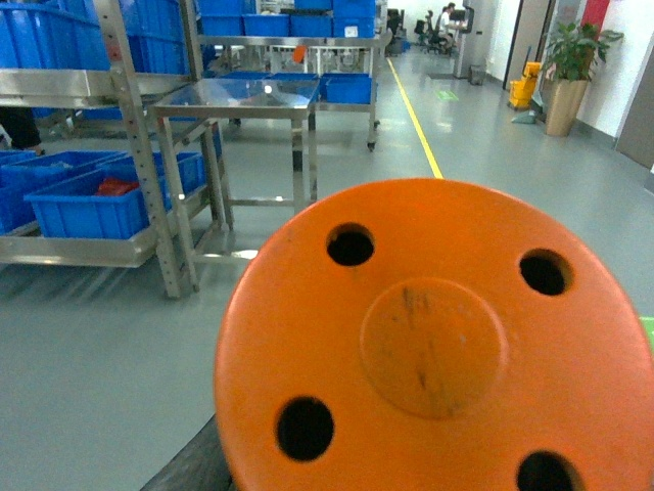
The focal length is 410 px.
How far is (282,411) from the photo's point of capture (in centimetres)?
7.0

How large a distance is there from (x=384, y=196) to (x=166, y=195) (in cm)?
185.9

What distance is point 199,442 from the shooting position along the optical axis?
3.20 inches

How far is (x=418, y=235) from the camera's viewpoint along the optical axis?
8.4 cm

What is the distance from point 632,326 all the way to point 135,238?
158.6cm

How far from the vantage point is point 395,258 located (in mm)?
82

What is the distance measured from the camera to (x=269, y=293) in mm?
78

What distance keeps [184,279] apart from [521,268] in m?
1.924

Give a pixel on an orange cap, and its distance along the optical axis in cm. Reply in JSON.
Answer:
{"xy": [439, 358], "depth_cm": 7.2}

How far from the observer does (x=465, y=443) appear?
0.065m

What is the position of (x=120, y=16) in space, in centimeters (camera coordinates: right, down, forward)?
(-63.6, -70.5, 121.0)

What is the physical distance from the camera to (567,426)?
0.212 ft

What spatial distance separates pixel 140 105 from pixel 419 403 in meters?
1.519

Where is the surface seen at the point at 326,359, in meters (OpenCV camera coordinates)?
(-0.001, 0.019, 0.073)

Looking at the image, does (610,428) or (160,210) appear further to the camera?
(160,210)

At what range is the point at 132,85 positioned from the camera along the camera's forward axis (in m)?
1.290

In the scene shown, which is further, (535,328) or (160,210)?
(160,210)

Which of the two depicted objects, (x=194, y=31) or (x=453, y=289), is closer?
(x=453, y=289)
